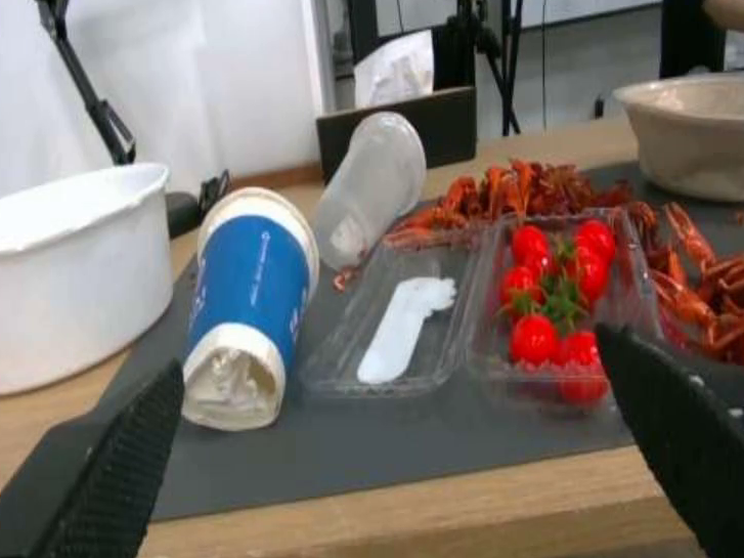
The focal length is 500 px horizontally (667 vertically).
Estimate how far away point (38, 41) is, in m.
0.786
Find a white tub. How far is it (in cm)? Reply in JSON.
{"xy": [29, 266], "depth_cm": 35.2}
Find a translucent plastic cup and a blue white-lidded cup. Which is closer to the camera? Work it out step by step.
Translucent plastic cup: at (370, 184), depth ~ 49.7 cm
Blue white-lidded cup: at (249, 302), depth ~ 29.8 cm
Comparison: 29.8 < 49.7
Closer: blue white-lidded cup
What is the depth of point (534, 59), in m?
2.597
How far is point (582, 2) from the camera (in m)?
2.368
